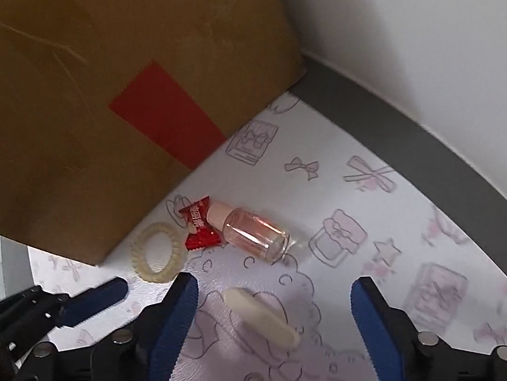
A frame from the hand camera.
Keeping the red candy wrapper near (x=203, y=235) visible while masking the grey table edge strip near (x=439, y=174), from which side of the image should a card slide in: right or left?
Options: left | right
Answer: right
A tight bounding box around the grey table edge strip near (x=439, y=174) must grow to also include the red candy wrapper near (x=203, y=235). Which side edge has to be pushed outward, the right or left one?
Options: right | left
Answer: left
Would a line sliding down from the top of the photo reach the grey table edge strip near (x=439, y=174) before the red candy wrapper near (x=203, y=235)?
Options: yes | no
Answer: yes
